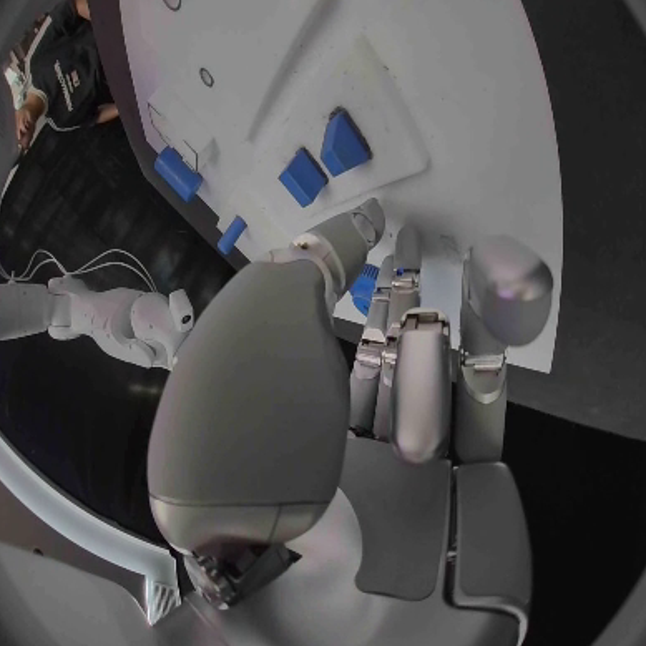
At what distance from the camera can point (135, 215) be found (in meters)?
0.943

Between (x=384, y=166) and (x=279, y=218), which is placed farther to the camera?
(x=279, y=218)

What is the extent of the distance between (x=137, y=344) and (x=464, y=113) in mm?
457

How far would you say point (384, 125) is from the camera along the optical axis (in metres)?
0.075

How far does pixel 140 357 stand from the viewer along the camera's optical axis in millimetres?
325

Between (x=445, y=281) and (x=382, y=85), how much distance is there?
0.348 ft

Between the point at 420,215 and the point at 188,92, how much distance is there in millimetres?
182

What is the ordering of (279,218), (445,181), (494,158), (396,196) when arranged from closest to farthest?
(494,158) < (445,181) < (396,196) < (279,218)

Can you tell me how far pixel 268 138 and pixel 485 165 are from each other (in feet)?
0.430

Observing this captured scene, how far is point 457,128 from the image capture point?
0.065 m

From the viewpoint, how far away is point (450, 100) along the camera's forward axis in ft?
0.191

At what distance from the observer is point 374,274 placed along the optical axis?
0.583ft

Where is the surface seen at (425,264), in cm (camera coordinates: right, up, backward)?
(6.8, 3.0, -13.8)

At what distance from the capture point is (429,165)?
0.279 feet

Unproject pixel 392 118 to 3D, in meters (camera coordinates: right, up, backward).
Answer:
(0.027, 0.063, -0.071)

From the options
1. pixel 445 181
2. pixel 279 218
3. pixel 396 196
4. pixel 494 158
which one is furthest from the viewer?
pixel 279 218

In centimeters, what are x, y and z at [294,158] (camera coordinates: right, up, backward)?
(-1.6, 7.0, -10.8)

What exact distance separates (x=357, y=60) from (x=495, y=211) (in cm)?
7.8

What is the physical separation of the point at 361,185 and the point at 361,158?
2.1 centimetres

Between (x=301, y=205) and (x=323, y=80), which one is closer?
(x=323, y=80)

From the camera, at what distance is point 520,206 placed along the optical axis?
2.71 inches

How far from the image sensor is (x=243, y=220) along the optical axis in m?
0.237

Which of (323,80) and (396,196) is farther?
(396,196)
